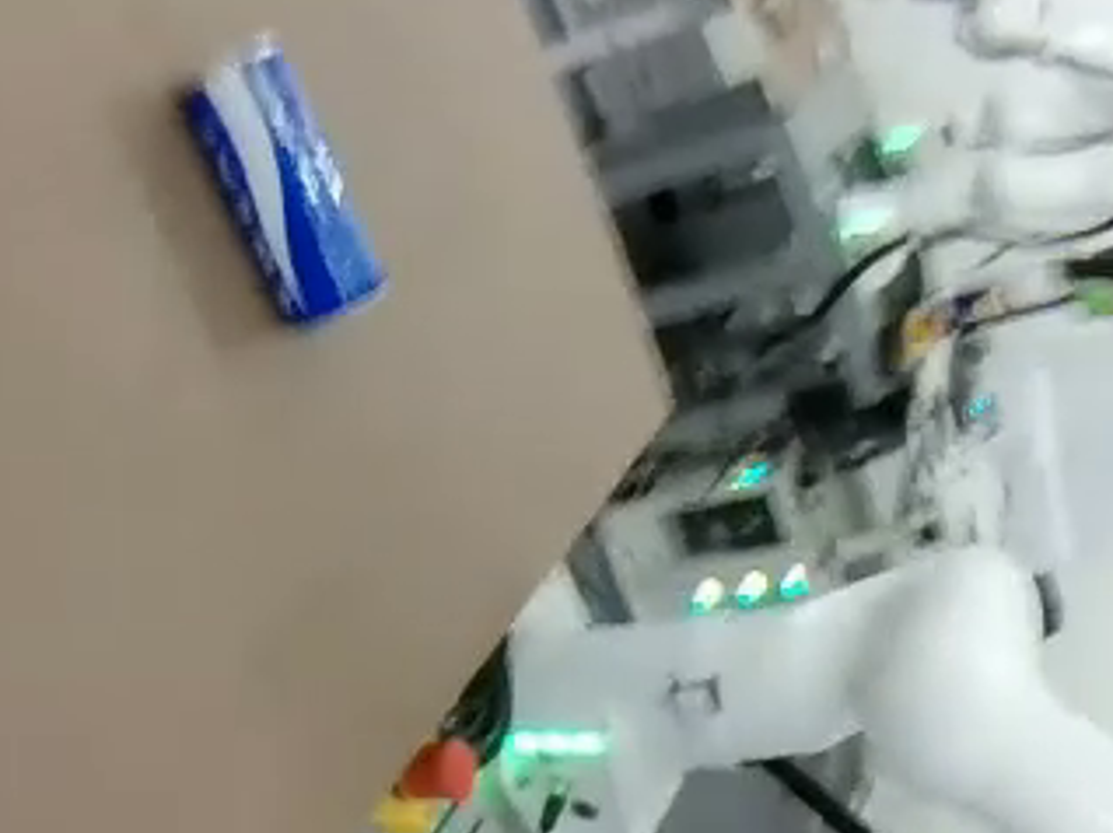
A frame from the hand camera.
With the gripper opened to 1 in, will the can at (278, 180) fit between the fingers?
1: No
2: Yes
1
